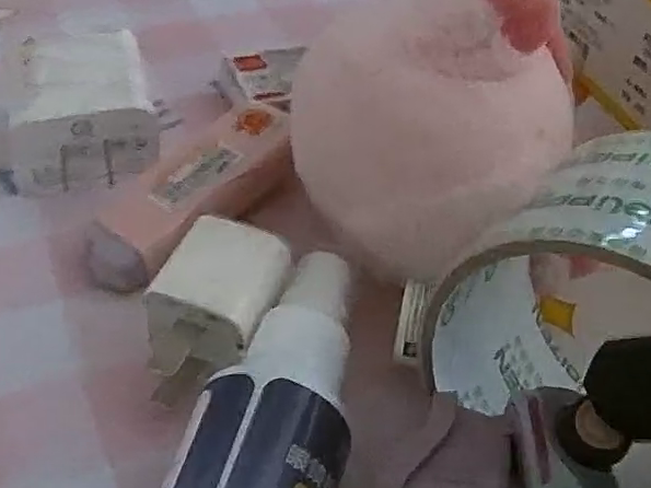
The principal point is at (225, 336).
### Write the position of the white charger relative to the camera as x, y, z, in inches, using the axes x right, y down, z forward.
[-1.6, -2.5, 9.0]

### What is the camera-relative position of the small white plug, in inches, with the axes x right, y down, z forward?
[-0.1, -0.5, 7.2]

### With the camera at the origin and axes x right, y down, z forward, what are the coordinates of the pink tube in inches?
[-0.2, -1.8, 8.7]

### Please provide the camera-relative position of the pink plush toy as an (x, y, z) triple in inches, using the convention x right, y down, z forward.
[1.8, -1.6, 6.8]

